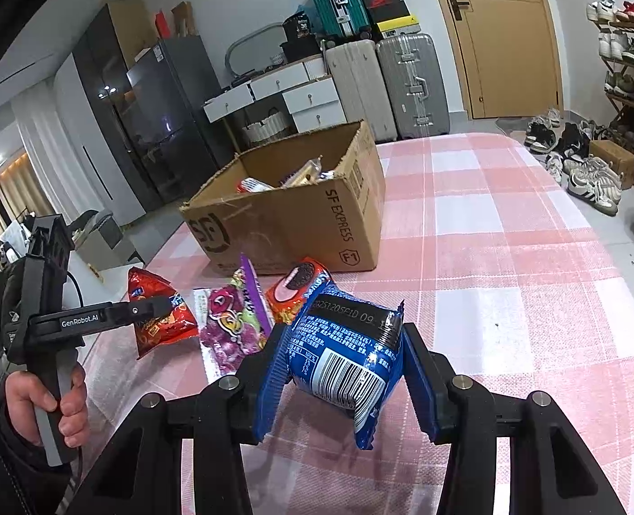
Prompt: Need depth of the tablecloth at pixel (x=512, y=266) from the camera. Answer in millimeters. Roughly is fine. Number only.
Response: 213

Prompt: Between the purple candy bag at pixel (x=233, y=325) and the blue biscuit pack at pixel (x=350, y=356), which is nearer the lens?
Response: blue biscuit pack

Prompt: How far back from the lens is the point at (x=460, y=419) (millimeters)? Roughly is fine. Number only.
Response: 57

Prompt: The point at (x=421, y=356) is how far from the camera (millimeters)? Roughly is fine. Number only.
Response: 87

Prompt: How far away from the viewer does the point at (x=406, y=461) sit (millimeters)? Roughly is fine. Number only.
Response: 135

